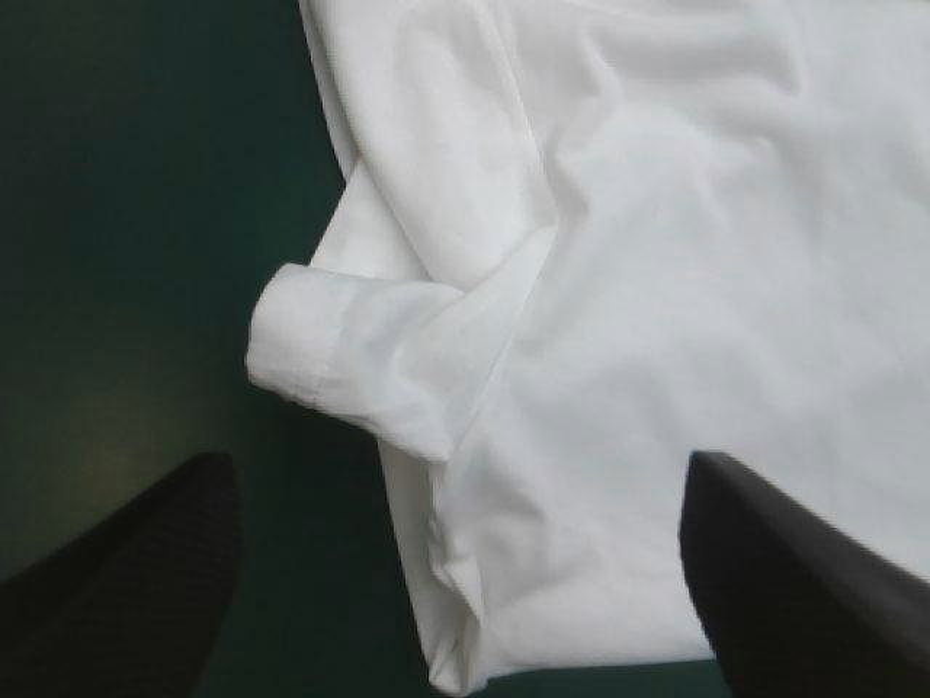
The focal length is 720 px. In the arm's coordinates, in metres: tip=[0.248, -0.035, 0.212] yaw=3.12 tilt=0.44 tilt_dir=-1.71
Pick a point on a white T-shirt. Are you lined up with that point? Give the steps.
White T-shirt: pixel (628, 239)
Going straight down, the gripper lands at: (446, 442)
Error right in the picture: about 0.070 m
Error up in the picture: about 0.068 m
Picture right, in the arm's axes = (cos(yaw), sin(yaw)) = (cos(3.12), sin(3.12)) = (-1.000, 0.022)
Picture up, in the arm's axes = (-sin(yaw), cos(yaw)) = (-0.022, -1.000)
Move = error right * picture right + error up * picture up = 0.070 * (-1.000, 0.022) + 0.068 * (-0.022, -1.000) = (-0.071, -0.066) m
New position = tip + move = (0.248, -0.035) + (-0.071, -0.066) = (0.177, -0.101) m
Length of the move = sqrt((-0.071)^2 + (-0.066)^2) = 0.097 m
Lined up (within 0.02 m)? 0.097 >= 0.02, so no
